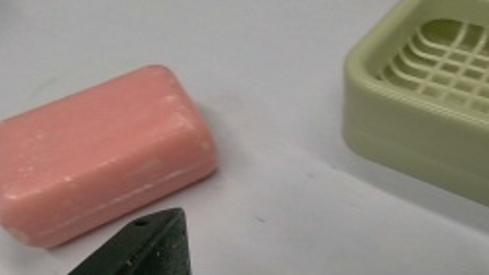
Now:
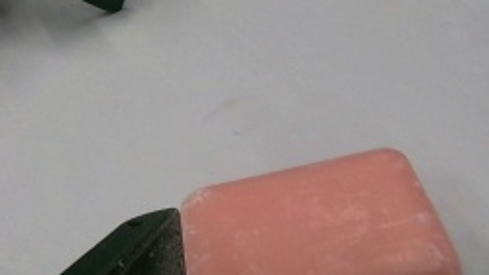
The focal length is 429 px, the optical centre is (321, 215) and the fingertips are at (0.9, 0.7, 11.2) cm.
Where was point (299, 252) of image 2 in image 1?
[72, 140]
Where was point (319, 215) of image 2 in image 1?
[90, 115]
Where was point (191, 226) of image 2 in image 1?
out of view
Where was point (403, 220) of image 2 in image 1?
[156, 103]
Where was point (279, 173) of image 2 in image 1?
[63, 99]
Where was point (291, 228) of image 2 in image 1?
[69, 128]
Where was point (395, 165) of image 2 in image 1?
[155, 73]
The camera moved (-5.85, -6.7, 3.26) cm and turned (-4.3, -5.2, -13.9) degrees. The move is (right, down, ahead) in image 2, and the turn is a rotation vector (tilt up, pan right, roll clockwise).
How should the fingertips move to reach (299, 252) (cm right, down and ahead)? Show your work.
In image 1: (72, 140)
Lens distortion: small
Corrected for the turn = (72, 140) rotated by (4.3, 5.2, 13.9) degrees = (145, 59)
Shift in y = 59 - 252 = -193 px
Pixels from centre = 59 - 215 = -156 px
Depth = (focal length * move down - pixels from centre * move ahead) / shift = (429 * (-6.7) - (-156) * 3.26) / (-193) = (-2874.3 - (-508.56)) / (-193) = -2365.74 / (-193) = 12.3 cm
Right of the camera = (x - centre x) * depth / focal length = (299 - 321) * 12.3 / 429 = -0.6 cm
Down from the camera = (y - centre y) * depth / focal length = (252 - 215) * 12.3 / 429 = 1.1 cm
From the fingertips = (right, down, depth) - fingertips = (-0.6, 1.1, 12.3) - (0.9, 0.7, 11.2) = (-1.5, 0.4, 1.1) cm
Would closing now pinch that exact spot? maybe
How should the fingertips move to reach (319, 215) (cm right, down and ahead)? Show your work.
In image 1: (90, 115)
Lens distortion: small
Corrected for the turn = (90, 115) rotated by (4.3, 5.2, 13.9) degrees = (166, 38)
Shift in y = 38 - 215 = -177 px
Pixels from centre = 38 - 215 = -177 px
Depth = (focal length * move down - pixels from centre * move ahead) / shift = (429 * (-6.7) - (-177) * 3.26) / (-177) = (-2874.3 - (-577.02)) / (-177) = -2297.28 / (-177) = 13.0 cm
Right of the camera = (x - centre x) * depth / focal length = (319 - 321) * 13.0 / 429 = -0.1 cm
Down from the camera = (y - centre y) * depth / focal length = (215 - 215) * 13.0 / 429 = 0.0 cm
From the fingertips = (right, down, depth) - fingertips = (-0.1, 0.0, 13.0) - (0.9, 0.7, 11.2) = (-1.0, -0.7, 1.8) cm
Would closing now pinch that exact spot? no
